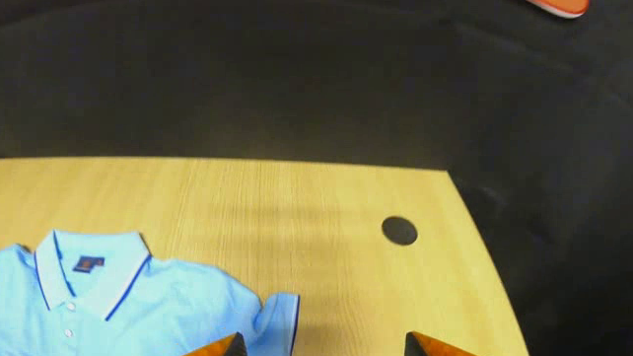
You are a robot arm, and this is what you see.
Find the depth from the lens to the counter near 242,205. I'd say 413 mm.
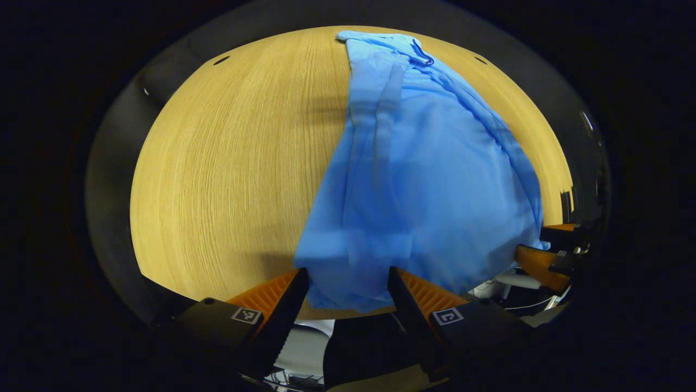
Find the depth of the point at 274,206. I'd say 149 mm.
